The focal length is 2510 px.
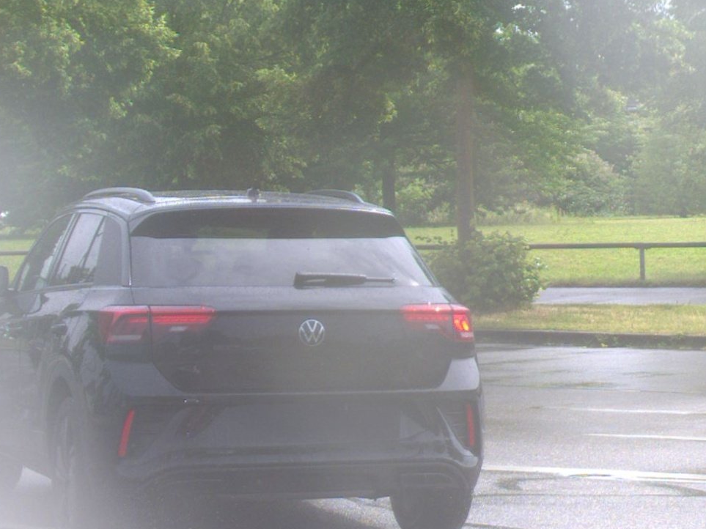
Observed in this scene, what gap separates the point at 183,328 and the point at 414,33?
22.6 metres

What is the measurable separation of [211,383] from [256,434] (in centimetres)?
27

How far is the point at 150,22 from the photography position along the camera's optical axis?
38669 mm

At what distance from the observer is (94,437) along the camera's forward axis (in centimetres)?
1044

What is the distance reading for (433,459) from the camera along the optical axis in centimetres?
1005

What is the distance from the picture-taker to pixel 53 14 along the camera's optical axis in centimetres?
3755

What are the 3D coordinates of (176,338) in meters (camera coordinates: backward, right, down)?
(-9.87, -0.69, 0.29)

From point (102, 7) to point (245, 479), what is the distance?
29.2 m

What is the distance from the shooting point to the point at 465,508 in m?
10.3

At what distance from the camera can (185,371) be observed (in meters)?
9.81

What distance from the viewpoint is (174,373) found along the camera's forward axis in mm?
9850

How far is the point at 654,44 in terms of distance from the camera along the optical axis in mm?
31453

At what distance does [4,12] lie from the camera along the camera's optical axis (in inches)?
1480

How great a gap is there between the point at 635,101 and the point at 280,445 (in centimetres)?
2426

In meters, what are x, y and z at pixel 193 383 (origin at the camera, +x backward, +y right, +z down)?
(-9.85, -0.62, 0.46)

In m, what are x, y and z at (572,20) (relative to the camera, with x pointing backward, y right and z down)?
(-31.65, 2.77, -3.07)
